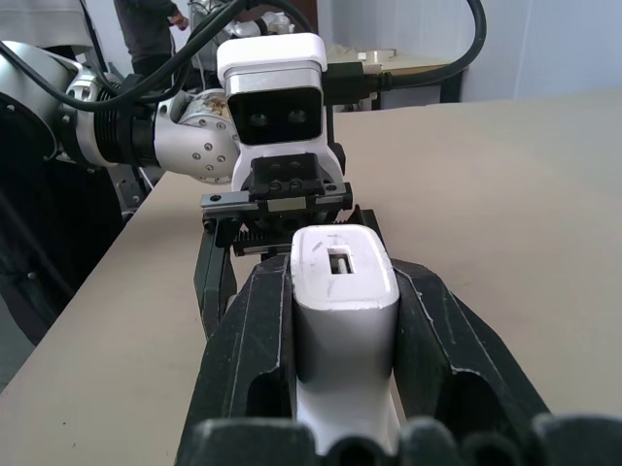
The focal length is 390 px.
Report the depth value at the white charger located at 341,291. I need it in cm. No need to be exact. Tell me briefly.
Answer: Roughly 8 cm.
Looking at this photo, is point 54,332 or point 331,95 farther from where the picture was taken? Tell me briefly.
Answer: Point 54,332 is deeper.
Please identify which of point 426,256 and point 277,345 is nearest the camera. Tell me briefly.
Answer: It looks like point 277,345 is nearer.
